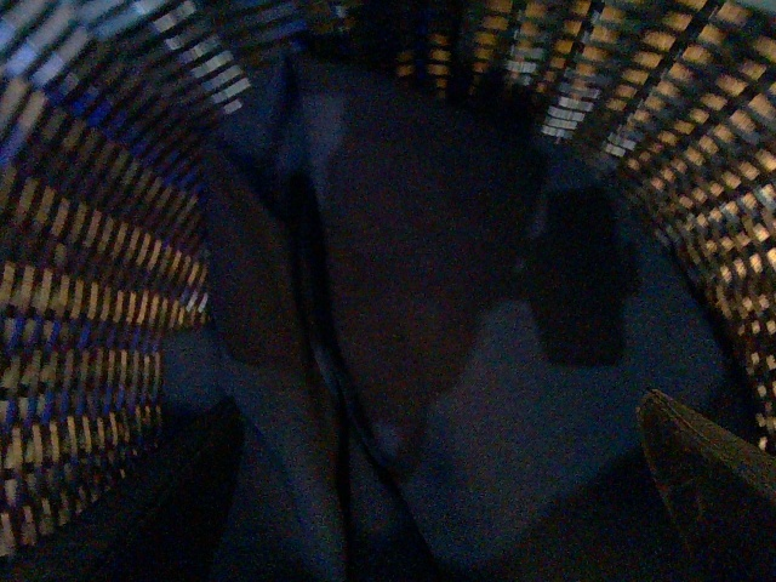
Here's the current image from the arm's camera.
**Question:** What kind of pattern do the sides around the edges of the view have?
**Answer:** A woven-looking grid with small gaps

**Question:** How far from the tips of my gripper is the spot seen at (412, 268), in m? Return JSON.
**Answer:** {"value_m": 0.104}

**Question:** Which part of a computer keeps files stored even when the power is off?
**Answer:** The storage drive, such as an SSD

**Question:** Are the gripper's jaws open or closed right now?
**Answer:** Open

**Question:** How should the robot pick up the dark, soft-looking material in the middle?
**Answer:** Pinch a raised fold gently and lift it slowly so it doesn't snag on the sides.

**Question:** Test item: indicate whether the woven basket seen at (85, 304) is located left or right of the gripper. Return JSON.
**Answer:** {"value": "left"}

